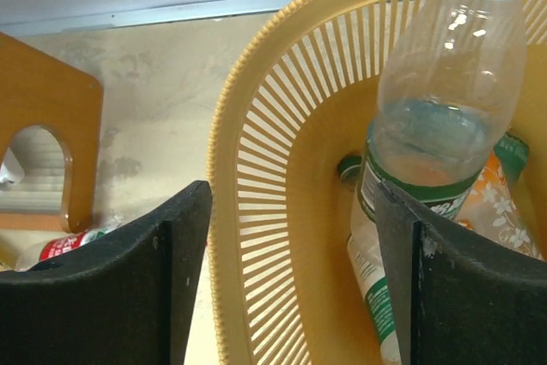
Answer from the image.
The straight-line distance between the gripper tips and the orange-labelled bottle at <490, 202> is nineteen centimetres.
